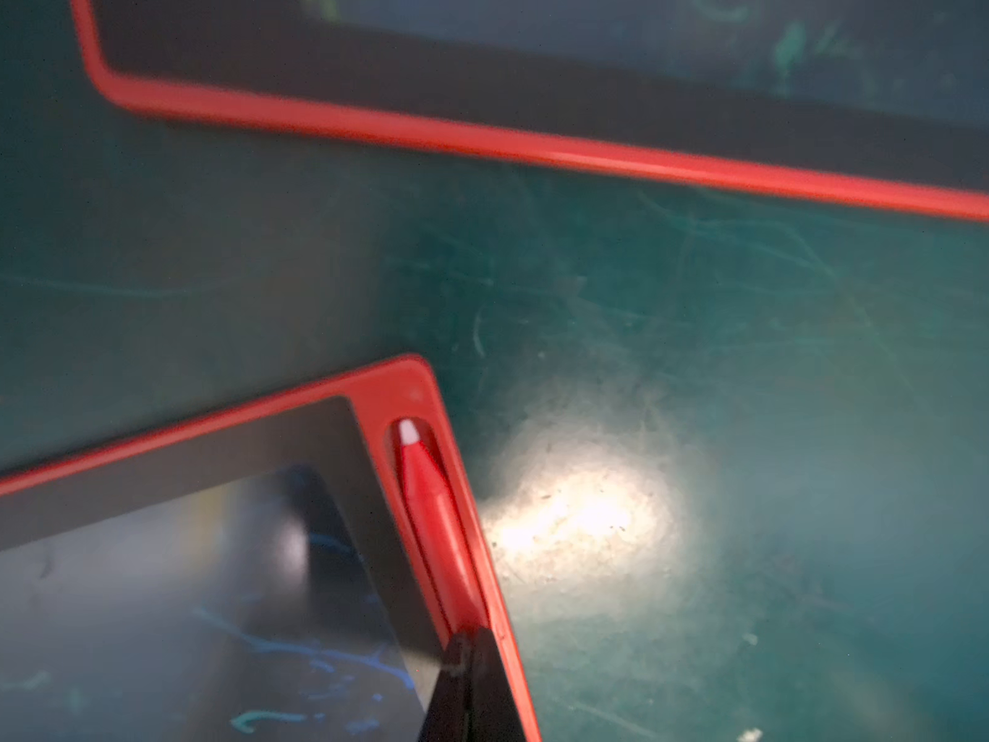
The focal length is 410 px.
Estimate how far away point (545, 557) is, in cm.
9.4
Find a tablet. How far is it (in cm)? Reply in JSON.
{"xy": [896, 104], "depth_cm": 6.7}
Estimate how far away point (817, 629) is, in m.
0.112
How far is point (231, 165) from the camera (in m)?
0.062
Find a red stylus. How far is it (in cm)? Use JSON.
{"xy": [431, 506], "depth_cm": 8.0}
